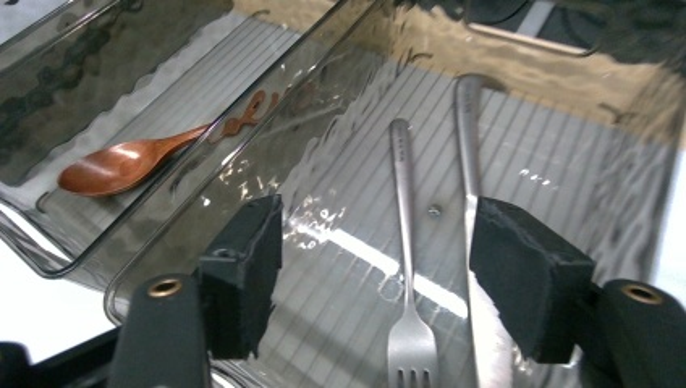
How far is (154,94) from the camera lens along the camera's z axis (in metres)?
0.29

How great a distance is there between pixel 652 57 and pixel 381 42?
0.16 metres

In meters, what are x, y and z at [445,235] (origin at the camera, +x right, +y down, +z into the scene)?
(0.058, 0.023, 0.199)

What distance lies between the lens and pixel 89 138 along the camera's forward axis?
0.28m

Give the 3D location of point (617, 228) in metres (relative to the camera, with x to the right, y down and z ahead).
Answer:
(0.116, 0.015, 0.147)

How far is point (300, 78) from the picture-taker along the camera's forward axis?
194 millimetres

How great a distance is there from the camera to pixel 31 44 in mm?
231

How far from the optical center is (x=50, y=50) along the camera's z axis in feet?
0.79

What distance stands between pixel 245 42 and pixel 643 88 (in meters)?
0.30

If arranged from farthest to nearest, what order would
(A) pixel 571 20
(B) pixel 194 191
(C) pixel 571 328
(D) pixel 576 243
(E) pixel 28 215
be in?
(E) pixel 28 215, (A) pixel 571 20, (D) pixel 576 243, (B) pixel 194 191, (C) pixel 571 328

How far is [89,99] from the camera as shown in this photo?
269 millimetres

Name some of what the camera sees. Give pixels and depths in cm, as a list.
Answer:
- brown wooden spoon (122, 165): 23.5 cm
- knife (466, 152): 22.3 cm
- metal fork (406, 235): 20.0 cm

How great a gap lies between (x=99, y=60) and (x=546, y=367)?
0.34 m

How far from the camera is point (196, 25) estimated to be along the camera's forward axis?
31.4 cm

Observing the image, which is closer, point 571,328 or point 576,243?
point 571,328

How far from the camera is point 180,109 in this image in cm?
28.3

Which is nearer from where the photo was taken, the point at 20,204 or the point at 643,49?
the point at 643,49

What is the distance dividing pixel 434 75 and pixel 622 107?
122 millimetres
